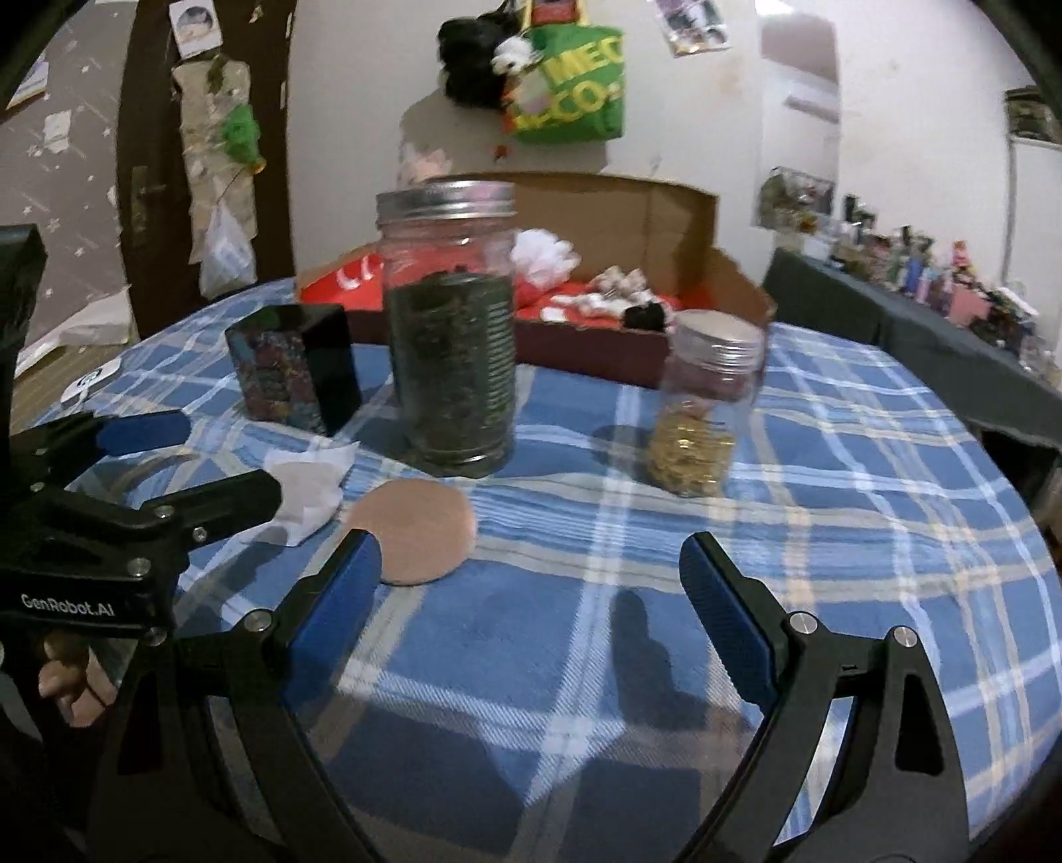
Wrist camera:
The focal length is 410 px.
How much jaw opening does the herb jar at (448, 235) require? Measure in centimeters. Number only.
5.1
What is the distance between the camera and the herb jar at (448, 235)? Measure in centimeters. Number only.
13.2
